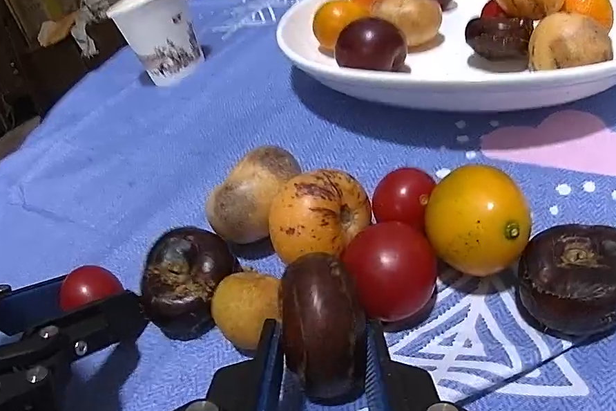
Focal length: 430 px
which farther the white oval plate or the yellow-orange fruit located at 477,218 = the white oval plate
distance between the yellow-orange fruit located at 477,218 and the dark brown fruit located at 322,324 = 0.06m
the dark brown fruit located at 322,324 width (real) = 0.02m
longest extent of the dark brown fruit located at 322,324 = 0.05m
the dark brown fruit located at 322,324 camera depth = 0.11m
